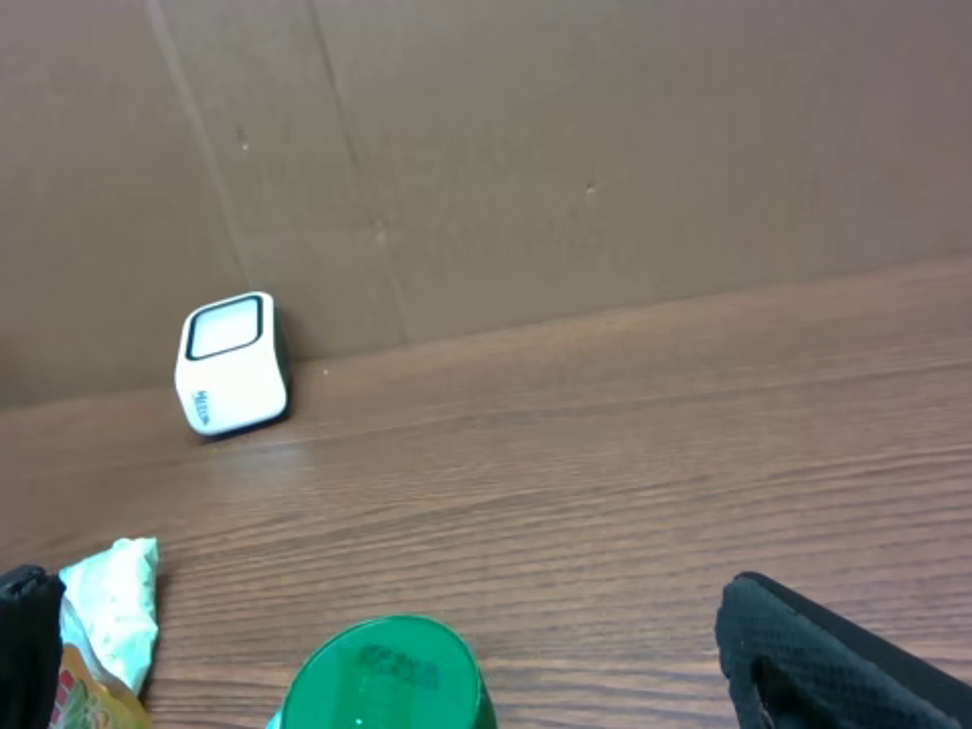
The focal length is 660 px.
Question: left/right + up/down from the gripper axis to the green-lidded jar at <391, 677>
Answer: 0.005 m left; 0.108 m down

Question: Determine if the end effector, advanced 0.1 m along its pointing direction, would still be short of the green-lidded jar at <391, 677>. Yes or no?
Answer: no

